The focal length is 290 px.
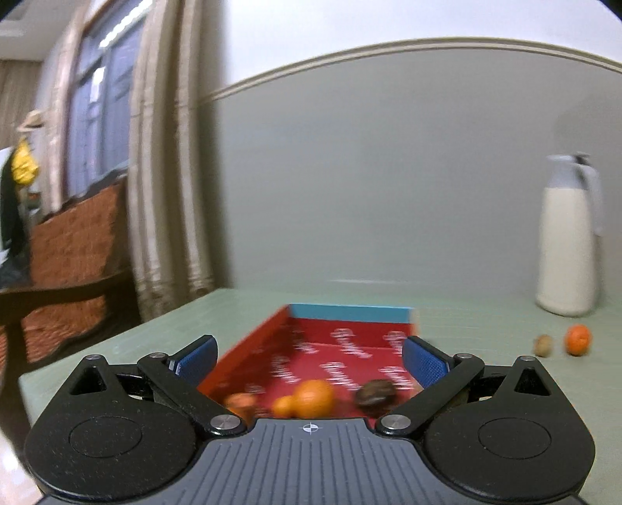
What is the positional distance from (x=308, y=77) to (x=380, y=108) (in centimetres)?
18.9

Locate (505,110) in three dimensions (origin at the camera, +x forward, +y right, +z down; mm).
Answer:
(402, 377, -305)

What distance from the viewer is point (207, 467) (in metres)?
0.044

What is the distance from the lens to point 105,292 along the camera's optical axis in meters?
0.622

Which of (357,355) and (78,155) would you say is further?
(78,155)

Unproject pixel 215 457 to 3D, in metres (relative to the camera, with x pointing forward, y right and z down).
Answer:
(0.048, -0.019, 0.039)

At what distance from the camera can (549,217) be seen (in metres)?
0.340

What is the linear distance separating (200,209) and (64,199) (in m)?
1.408

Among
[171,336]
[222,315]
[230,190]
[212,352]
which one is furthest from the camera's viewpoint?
[230,190]

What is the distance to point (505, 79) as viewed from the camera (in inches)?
15.09

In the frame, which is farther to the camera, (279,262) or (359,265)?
(279,262)

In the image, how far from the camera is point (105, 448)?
0.135ft

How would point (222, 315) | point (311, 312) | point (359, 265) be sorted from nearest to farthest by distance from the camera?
point (311, 312)
point (222, 315)
point (359, 265)

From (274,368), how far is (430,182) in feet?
1.413

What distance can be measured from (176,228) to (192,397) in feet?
2.282

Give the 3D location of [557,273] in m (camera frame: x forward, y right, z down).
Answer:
(0.333, 0.389, 0.008)

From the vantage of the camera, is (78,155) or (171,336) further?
(78,155)

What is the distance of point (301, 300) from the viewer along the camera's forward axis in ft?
1.863

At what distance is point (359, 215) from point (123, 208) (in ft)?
2.178

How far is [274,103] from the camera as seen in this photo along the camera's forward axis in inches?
23.76

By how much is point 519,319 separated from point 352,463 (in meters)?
0.443

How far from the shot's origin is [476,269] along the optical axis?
1.623 feet

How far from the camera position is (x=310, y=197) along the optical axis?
0.615 meters
